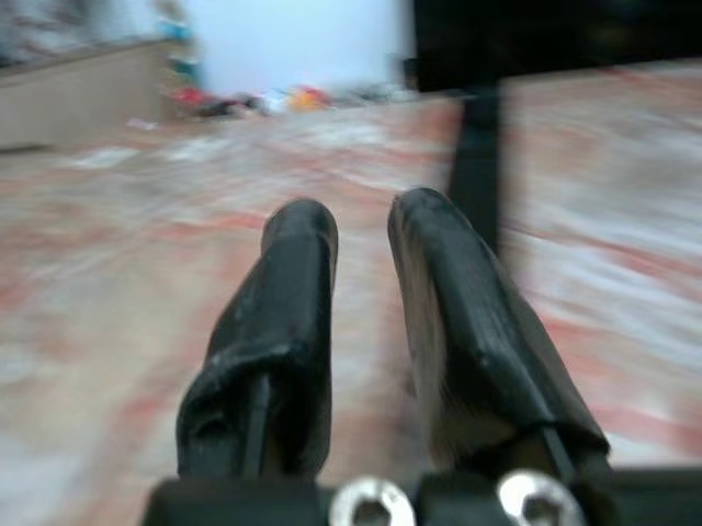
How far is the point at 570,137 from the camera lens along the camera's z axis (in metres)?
0.456

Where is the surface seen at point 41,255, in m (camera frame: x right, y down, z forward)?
(-0.320, 0.000, 0.456)

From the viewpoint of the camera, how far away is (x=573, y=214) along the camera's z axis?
1.069 ft

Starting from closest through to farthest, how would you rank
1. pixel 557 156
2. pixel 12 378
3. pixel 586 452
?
pixel 586 452
pixel 12 378
pixel 557 156

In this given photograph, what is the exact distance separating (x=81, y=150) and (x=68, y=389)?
791 mm

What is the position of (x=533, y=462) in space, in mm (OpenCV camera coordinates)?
(28, 32, 66)

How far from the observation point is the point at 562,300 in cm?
24.9

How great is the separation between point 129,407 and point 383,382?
145mm

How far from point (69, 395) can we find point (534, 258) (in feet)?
0.996

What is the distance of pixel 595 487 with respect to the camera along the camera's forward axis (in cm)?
5.4

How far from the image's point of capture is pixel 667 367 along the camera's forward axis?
20.1 centimetres

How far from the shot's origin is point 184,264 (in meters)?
0.382

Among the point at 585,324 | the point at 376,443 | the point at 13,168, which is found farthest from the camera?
the point at 13,168

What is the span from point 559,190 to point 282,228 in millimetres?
336

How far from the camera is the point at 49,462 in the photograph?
0.223m

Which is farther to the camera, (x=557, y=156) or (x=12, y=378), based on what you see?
(x=557, y=156)

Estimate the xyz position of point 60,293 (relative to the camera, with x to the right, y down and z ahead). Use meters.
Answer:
(-0.248, 0.032, 0.377)

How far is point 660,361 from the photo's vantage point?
20.4 centimetres

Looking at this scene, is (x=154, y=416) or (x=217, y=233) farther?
(x=217, y=233)

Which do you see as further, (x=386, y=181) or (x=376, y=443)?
(x=386, y=181)

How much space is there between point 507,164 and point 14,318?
1.492ft

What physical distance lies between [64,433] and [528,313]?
10.30 inches

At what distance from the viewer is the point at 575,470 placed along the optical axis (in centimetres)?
6.2
